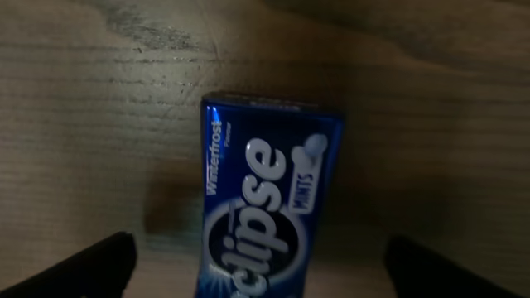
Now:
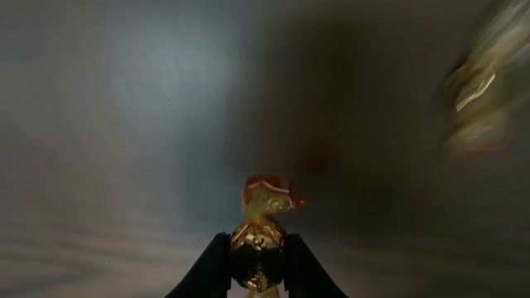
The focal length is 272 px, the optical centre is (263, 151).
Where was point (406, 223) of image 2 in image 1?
out of view
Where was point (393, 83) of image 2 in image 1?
out of view
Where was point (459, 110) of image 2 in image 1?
out of view
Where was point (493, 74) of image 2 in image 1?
out of view
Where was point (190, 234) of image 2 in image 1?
out of view
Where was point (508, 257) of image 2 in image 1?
out of view
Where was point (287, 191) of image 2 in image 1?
moved
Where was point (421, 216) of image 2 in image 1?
out of view
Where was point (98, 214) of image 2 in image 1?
out of view
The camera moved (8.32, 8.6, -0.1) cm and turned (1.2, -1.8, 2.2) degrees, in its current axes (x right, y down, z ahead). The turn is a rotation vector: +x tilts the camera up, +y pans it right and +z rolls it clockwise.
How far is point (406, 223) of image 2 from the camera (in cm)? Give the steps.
Same point in image 1: out of view, so can't triangulate
Depth: about 12.6 cm
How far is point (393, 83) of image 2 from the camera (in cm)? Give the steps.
Same point in image 1: out of view, so can't triangulate
Depth: about 10.9 cm
